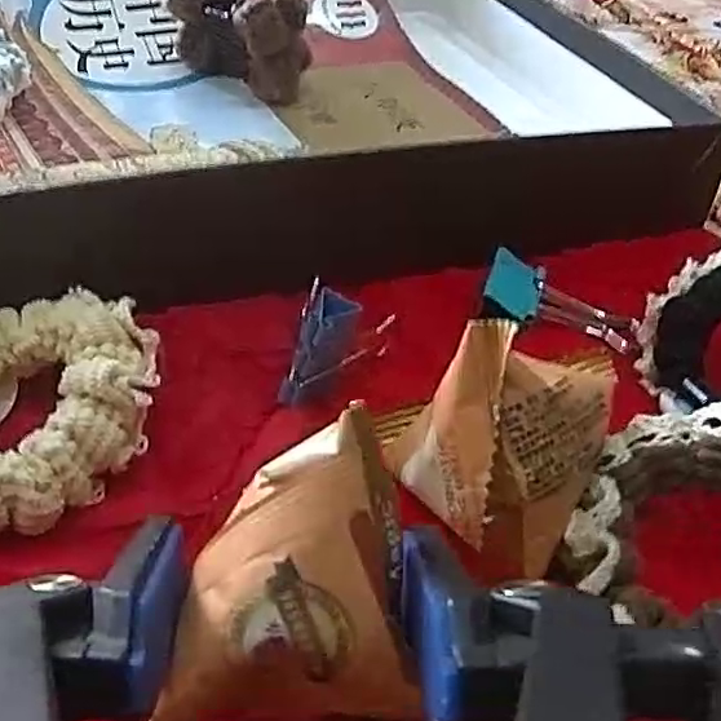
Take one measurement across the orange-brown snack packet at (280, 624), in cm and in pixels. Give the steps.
Actual span ≈ 3.8 cm
Edge pixels: (273, 460), (285, 719)
Apparent span = √((285 − 273)² + (719 − 460)²) = 259 px
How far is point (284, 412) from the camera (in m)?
0.227
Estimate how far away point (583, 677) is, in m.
0.083
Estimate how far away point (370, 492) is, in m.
0.137
